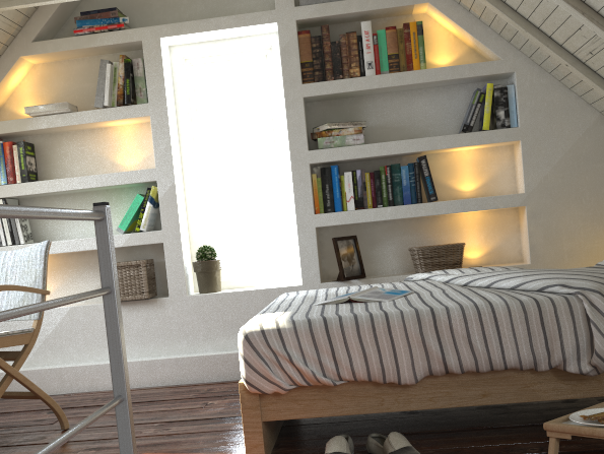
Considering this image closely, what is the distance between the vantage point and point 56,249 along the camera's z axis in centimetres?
464

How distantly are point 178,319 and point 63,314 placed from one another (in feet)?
2.03

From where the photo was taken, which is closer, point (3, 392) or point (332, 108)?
point (3, 392)

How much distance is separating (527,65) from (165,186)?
1.88 metres

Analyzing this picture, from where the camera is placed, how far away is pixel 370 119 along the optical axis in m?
4.74

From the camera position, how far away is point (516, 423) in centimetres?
303

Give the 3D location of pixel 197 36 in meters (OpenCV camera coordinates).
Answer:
(-0.54, -0.98, 4.65)

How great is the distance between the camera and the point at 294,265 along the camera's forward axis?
476 centimetres

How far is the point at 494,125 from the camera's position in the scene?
4.59 metres

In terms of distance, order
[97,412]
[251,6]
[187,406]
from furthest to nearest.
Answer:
[251,6] → [187,406] → [97,412]

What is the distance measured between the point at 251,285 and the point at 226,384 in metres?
0.60

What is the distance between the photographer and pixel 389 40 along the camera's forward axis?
456cm

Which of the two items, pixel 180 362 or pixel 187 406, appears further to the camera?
pixel 180 362

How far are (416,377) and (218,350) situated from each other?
81.8 inches

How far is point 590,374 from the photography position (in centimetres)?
261

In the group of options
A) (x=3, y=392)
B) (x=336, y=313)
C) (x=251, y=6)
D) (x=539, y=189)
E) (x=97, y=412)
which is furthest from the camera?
(x=251, y=6)

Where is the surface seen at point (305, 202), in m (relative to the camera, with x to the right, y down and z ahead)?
(0.01, -0.12, 4.55)

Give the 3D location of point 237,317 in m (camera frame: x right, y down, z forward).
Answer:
(-0.34, 0.47, 4.58)

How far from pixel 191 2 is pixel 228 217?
115cm

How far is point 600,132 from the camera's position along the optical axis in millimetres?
4460

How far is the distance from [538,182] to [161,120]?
1.91 metres

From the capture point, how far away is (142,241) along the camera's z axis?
4609 mm

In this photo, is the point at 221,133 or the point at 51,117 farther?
the point at 221,133
